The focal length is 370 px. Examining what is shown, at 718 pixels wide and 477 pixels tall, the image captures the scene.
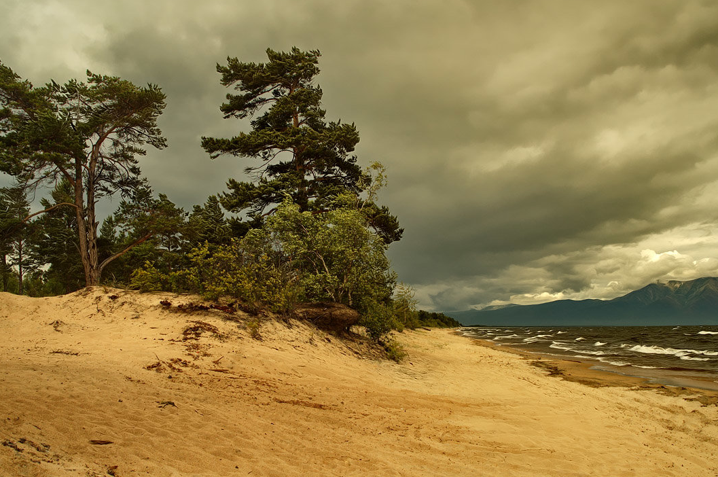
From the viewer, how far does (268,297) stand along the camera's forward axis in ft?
42.9

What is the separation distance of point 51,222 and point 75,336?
24641 millimetres

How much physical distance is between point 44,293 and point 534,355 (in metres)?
39.3

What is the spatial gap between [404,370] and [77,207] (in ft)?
61.7

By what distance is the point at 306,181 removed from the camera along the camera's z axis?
21.4m

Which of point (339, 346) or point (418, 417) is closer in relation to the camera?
point (418, 417)

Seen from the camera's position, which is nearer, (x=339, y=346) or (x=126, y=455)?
(x=126, y=455)

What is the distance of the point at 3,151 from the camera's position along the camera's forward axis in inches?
663

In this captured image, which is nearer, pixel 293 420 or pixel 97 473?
pixel 97 473

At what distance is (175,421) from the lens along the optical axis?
553 centimetres

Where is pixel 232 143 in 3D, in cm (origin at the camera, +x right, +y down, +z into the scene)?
(-714, -538, 2081)

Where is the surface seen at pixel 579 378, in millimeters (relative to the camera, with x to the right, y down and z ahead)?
(9472, 5995, 15523)

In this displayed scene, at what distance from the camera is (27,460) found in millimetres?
3615

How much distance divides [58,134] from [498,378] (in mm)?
22755

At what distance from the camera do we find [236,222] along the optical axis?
20.6 metres

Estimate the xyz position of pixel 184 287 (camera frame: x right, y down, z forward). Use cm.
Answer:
(-663, 185, 1391)

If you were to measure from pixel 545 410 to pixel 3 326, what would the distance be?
47.6 ft

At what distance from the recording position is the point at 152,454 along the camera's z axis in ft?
14.7

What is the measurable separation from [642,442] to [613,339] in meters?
45.6

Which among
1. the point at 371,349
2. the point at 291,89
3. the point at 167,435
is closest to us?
the point at 167,435

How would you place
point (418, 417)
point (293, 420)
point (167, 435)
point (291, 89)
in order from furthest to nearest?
point (291, 89) > point (418, 417) > point (293, 420) > point (167, 435)

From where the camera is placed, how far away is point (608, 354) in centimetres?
2738

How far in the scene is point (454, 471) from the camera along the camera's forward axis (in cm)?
523
